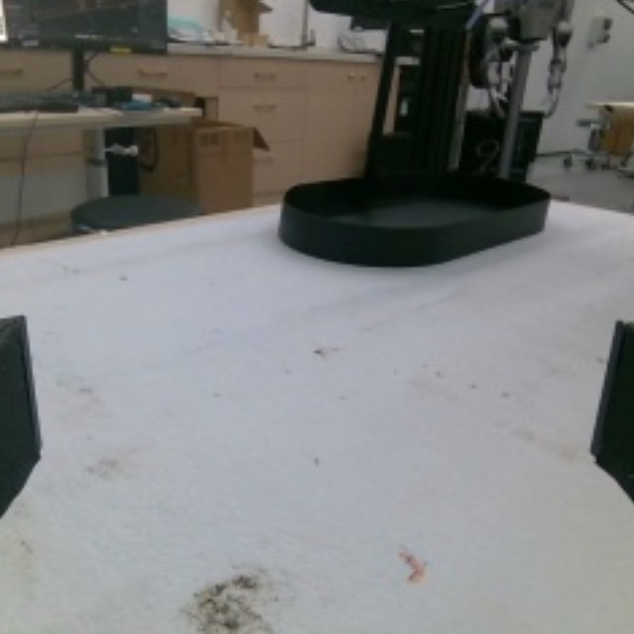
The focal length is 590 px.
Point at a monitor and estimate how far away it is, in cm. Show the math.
Pixel: (103, 20)
Edge pixels: (6, 20), (165, 20)
Apparent size = 165 − 6 = 159 px
Physical size ≈ 48.6 cm
Distance = focal length × physical size / apparent size = 590 × 48.6 / 159 = 180.3 cm
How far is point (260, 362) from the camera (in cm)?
28.6
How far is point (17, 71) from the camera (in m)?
2.219
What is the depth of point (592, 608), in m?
0.161
